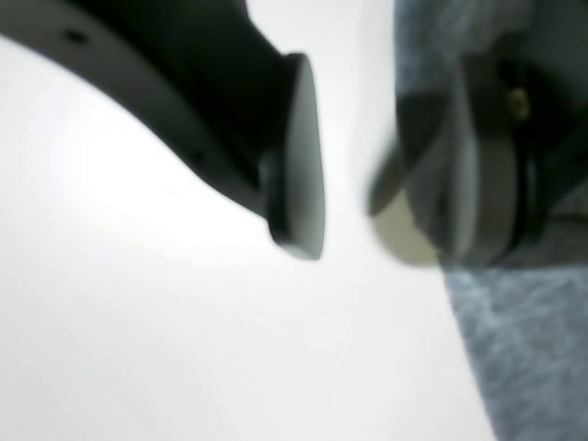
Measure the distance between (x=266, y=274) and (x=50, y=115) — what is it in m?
0.08

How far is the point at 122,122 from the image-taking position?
0.503 feet

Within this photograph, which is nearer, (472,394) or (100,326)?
(472,394)

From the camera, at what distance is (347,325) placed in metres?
0.13

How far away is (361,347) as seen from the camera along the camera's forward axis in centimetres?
12.6

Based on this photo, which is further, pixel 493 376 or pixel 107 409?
pixel 107 409

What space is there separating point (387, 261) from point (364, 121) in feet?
0.12

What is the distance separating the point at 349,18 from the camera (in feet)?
0.41

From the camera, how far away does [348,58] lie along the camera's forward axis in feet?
0.41

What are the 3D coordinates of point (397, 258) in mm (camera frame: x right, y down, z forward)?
(25, 10, 122)

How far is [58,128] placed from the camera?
16.2cm

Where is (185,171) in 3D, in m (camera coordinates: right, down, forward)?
(-0.030, -0.014, 0.146)

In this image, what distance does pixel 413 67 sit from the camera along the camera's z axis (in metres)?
0.11

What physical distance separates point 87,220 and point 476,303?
0.370 ft

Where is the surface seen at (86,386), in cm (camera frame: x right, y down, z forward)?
(-5.7, 4.6, 16.0)

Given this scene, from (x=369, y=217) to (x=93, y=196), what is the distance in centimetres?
8.3

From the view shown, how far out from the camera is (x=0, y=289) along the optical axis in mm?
172

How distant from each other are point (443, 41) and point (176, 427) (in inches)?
4.82

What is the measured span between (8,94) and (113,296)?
0.234ft

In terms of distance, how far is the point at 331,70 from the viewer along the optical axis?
0.418ft
